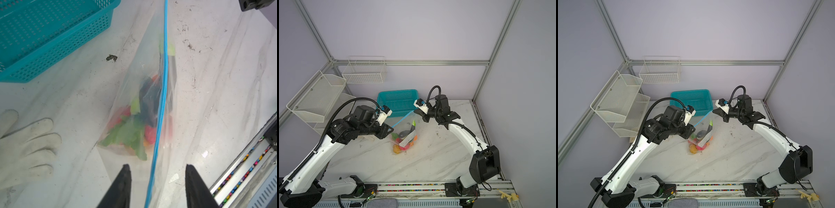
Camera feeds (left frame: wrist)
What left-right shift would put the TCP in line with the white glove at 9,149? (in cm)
Around 33.6 centimetres left.
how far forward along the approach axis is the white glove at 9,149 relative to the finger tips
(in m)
The white glove at 9,149: 0.178 metres.
